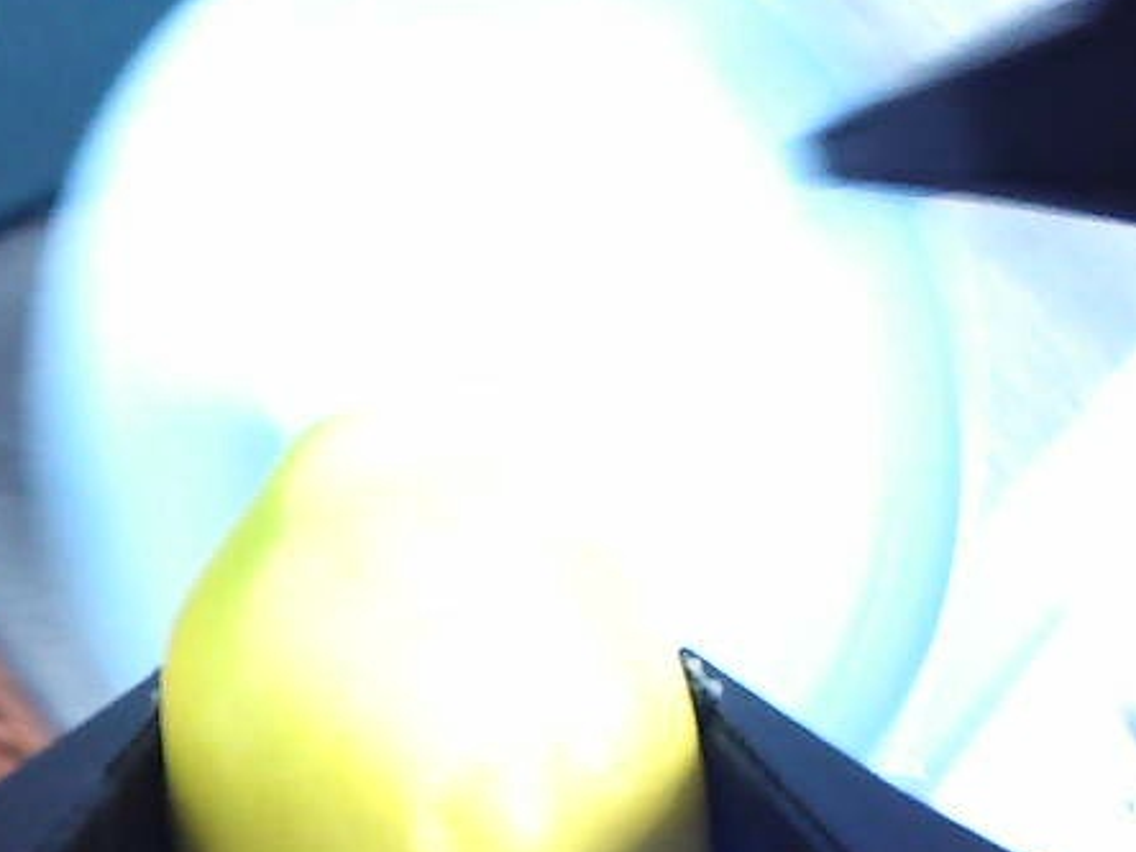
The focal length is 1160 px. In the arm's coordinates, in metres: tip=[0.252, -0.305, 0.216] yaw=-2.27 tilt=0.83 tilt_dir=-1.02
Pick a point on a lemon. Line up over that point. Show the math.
Lemon: at (431, 761)
Where the gripper would land: (435, 691)
Gap right in the image ~ -0.013 m
Gap up in the image ~ -0.014 m
Image right, in the arm's axes = (cos(yaw), sin(yaw)) = (cos(-2.27), sin(-2.27)) = (-0.644, -0.765)
Image up, in the arm's axes = (-sin(yaw), cos(yaw)) = (0.765, -0.644)
Move = gap right * image right + gap up * image up = -0.013 * (-0.644, -0.765) + (-0.014) * (0.765, -0.644) = (-0.002, 0.019) m
Goal = tip + move = (0.252, -0.305) + (-0.002, 0.019) = (0.250, -0.286) m
Distance to move = sqrt((-0.002)**2 + 0.019**2) = 0.019 m
Already lined up (within 0.02 m)? 0.019 < 0.02, so yes
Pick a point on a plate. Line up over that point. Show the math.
Plate: at (497, 254)
Where the gripper would land: (435, 691)
Gap right in the image ~ 0.031 m
Gap up in the image ~ 0.101 m
Image right, in the arm's axes = (cos(yaw), sin(yaw)) = (cos(-2.27), sin(-2.27)) = (-0.644, -0.765)
Image up, in the arm's axes = (-sin(yaw), cos(yaw)) = (0.765, -0.644)
Move = gap right * image right + gap up * image up = 0.031 * (-0.644, -0.765) + 0.101 * (0.765, -0.644) = (0.057, -0.089) m
Goal = tip + move = (0.252, -0.305) + (0.057, -0.089) = (0.309, -0.394) m
Distance to move = sqrt(0.057**2 + (-0.089)**2) = 0.106 m
Already lined up (within 0.02 m)? 0.106 >= 0.02, so no
